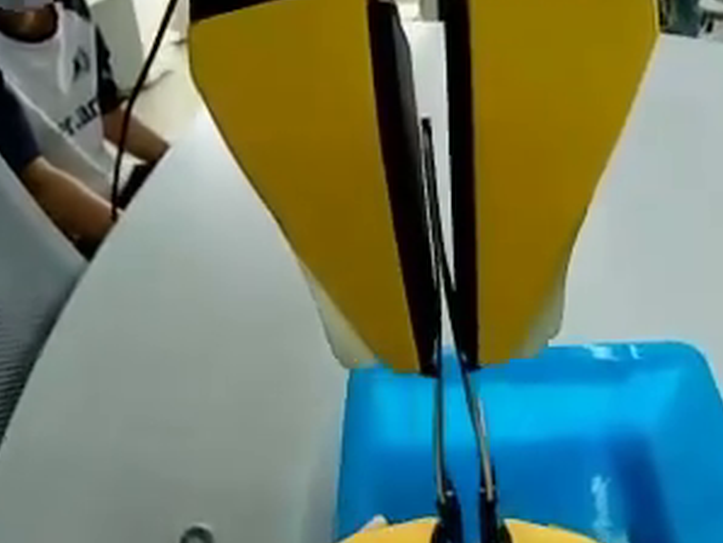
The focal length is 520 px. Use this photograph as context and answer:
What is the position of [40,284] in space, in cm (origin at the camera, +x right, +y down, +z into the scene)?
(-21.9, 0.6, 29.7)

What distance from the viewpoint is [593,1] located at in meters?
0.044

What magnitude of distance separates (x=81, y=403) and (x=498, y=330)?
249 millimetres

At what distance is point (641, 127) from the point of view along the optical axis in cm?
37.9

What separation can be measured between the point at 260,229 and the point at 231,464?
6.44 inches

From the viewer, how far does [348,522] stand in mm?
134

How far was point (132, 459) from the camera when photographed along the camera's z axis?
0.684 ft

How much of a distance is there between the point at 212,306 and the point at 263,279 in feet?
0.108

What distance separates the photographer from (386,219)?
2.23 inches

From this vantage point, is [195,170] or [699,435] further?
[195,170]

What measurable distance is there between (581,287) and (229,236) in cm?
21.6

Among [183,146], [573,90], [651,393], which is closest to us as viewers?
[573,90]

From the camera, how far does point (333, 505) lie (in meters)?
0.183

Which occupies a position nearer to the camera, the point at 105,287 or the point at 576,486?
the point at 576,486

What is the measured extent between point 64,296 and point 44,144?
0.446m

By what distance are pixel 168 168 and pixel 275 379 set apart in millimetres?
259

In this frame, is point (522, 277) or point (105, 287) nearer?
point (522, 277)

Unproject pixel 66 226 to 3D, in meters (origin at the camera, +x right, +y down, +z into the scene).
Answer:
(-0.390, -0.060, 0.591)

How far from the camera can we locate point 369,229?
57mm

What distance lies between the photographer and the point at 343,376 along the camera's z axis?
0.229 m

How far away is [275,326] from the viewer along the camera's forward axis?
25.9cm

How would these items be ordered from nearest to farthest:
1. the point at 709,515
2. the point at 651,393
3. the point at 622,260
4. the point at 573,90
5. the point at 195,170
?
the point at 573,90
the point at 709,515
the point at 651,393
the point at 622,260
the point at 195,170

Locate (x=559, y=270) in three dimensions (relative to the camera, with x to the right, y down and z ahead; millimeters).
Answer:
(23, 0, 56)
